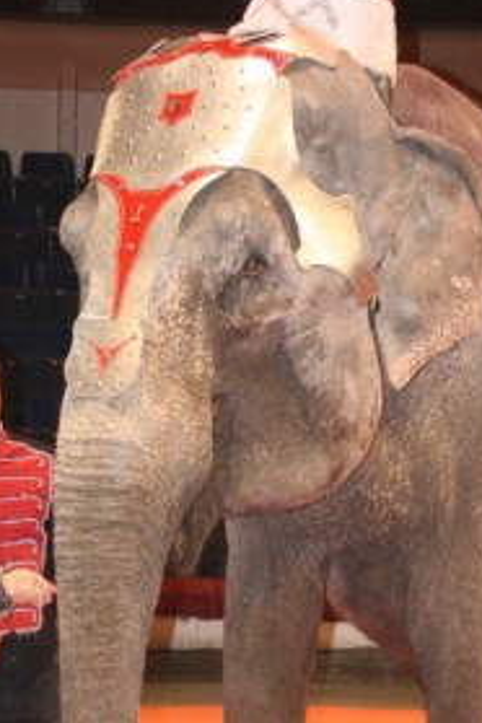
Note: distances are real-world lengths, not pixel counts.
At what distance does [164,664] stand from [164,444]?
5.90 m

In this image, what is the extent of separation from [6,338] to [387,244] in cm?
856

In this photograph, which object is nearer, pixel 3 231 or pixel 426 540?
pixel 426 540

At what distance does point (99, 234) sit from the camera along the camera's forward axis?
13.1ft

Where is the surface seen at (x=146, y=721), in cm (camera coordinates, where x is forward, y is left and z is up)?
(809, 36, -136)

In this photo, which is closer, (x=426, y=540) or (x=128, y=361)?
(x=128, y=361)

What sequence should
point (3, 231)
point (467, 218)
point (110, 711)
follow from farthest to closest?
1. point (3, 231)
2. point (467, 218)
3. point (110, 711)

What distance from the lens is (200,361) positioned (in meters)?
3.89

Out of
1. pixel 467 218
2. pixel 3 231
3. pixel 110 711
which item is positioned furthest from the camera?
pixel 3 231

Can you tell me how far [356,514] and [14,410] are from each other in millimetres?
925

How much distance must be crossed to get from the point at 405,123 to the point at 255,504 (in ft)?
3.21

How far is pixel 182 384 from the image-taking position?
3.85 m

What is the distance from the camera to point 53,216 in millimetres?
14940

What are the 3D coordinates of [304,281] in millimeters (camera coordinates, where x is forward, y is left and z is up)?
(3974, -116, 147)

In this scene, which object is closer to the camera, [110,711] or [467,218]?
[110,711]

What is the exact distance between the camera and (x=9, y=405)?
16.6 feet

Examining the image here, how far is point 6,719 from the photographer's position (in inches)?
180

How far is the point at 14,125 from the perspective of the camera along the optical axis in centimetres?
1690

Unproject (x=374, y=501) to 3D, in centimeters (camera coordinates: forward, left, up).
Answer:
(457, -28, -30)

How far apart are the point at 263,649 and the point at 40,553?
576mm

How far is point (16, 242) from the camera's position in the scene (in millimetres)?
14206

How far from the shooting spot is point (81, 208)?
13.5ft

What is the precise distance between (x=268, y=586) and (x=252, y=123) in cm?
129
